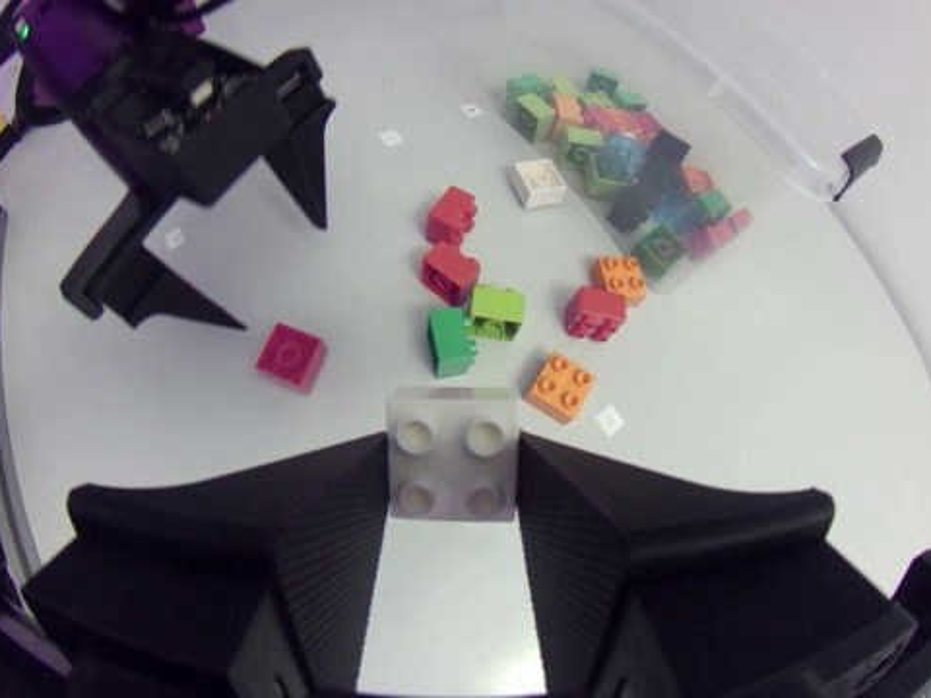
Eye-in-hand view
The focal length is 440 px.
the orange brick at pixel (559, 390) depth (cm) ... 25.3
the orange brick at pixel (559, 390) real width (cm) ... 3.2
